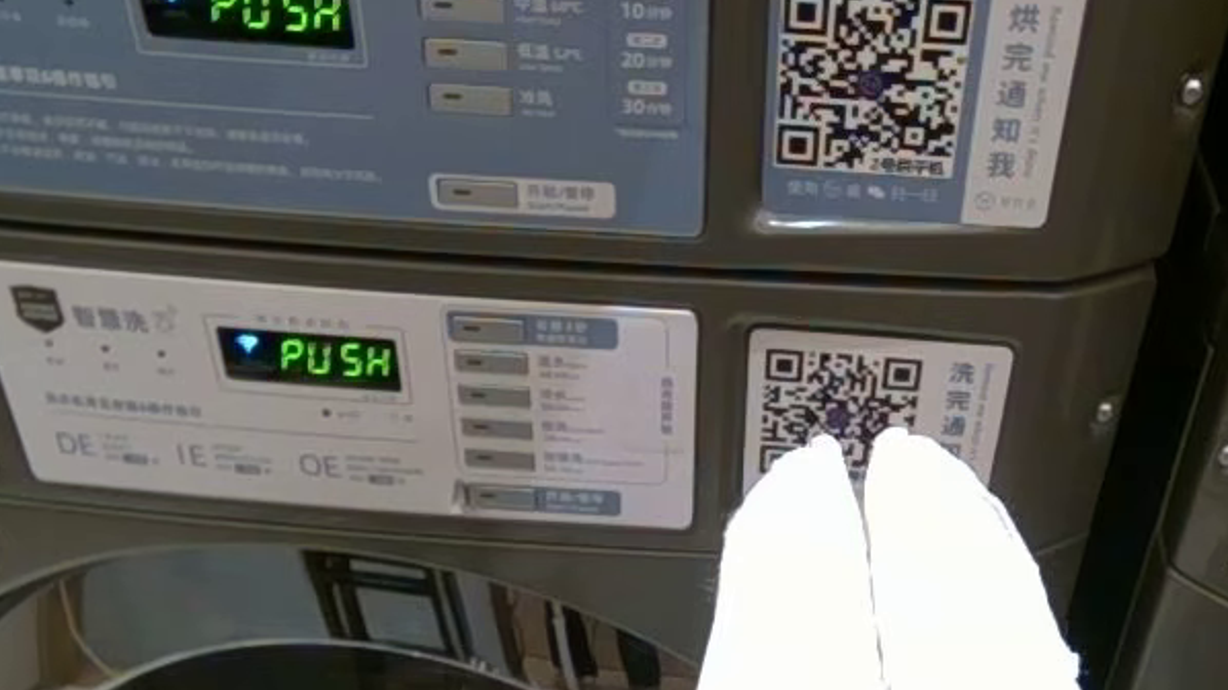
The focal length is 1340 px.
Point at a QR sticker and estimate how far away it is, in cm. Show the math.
Position in the image: (875, 44)
Opposite edges: (777, 75), (968, 88)
Apparent span = sqrt((968 - 777)**2 + (88 - 75)**2) = 191 px
Actual span ~ 6.3 cm
Distance = focal length * actual span / apparent span = 1340 * 6.3 / 191 = 44.2 cm
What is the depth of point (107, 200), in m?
0.479
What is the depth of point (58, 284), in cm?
50.6
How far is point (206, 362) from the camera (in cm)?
52.2
